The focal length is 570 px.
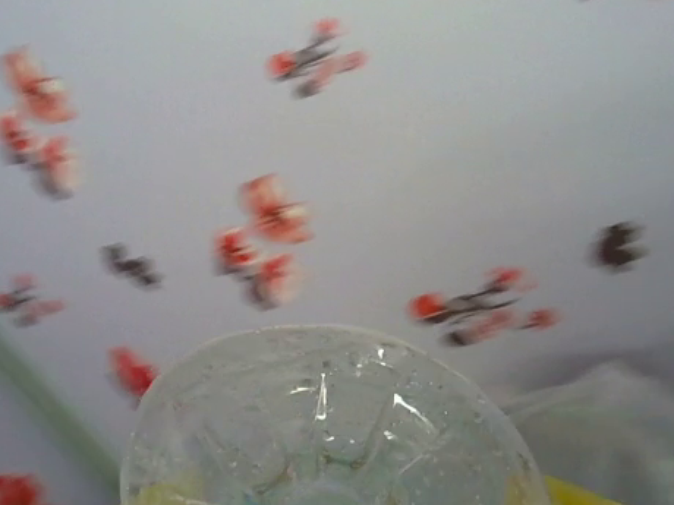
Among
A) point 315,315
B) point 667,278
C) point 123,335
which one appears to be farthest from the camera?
point 123,335

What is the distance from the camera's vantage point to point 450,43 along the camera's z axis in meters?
0.378

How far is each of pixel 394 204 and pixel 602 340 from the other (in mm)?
204

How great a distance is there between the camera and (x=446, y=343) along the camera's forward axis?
0.520 metres

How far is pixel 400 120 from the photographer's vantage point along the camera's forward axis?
16.53 inches

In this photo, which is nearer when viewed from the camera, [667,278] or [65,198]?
[667,278]

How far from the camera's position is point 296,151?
46.5cm

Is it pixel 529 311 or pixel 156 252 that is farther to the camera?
pixel 156 252

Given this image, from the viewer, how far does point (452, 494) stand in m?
0.075

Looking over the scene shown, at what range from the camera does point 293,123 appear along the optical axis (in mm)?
451

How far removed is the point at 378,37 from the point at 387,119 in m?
0.057

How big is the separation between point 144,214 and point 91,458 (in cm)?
51.0

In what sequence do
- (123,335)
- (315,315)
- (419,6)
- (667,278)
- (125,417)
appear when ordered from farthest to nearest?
1. (125,417)
2. (123,335)
3. (315,315)
4. (667,278)
5. (419,6)

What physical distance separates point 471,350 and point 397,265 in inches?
4.20

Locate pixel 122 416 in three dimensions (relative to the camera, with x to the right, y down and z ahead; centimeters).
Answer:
(-30.6, 23.5, 80.2)

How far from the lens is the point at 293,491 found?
7.6 cm

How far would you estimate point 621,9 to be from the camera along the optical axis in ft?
1.098

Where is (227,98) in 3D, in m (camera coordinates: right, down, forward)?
(-0.086, -0.121, 0.459)

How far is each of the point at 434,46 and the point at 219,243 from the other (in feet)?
0.905

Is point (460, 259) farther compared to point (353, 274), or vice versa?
point (353, 274)

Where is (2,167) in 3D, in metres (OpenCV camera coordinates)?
(-0.345, -0.087, 0.595)

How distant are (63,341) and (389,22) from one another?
597 mm

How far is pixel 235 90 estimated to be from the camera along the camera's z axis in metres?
0.453
